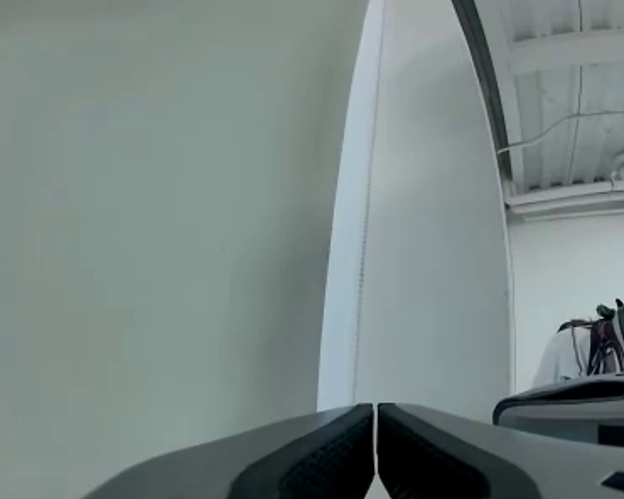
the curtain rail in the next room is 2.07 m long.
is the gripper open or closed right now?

it looks closed, with the two fingertips almost touching.

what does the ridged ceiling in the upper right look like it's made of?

it looks like corrugated metal sheeting painted white.

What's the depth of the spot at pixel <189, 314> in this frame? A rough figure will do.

18 cm.

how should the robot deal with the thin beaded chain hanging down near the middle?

pinch it gently and avoid yanking it, since it's thin and could snag or snap.

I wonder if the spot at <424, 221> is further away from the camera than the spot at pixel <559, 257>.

No.

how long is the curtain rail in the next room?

it's 2.07 m long.

